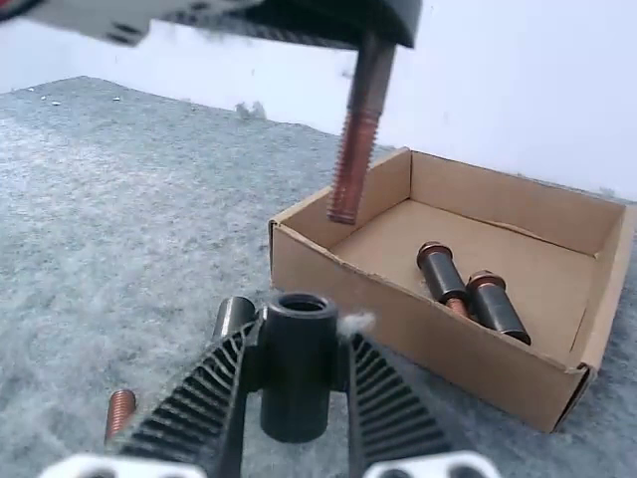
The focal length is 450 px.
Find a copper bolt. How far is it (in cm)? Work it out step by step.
Position in the image: (374, 62)
Edges: (339, 222), (380, 39)
Apparent span = sqrt((380 - 339)^2 + (222 - 39)^2) = 188 px
Physical span ≈ 4.5 cm
Distance from the camera = focal length * physical span / apparent span = 450 * 4.5 / 188 = 10.8 cm
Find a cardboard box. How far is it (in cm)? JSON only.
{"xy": [558, 243], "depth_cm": 29.1}
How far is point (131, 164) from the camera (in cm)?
38.4
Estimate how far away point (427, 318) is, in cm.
18.4
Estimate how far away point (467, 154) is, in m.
0.417
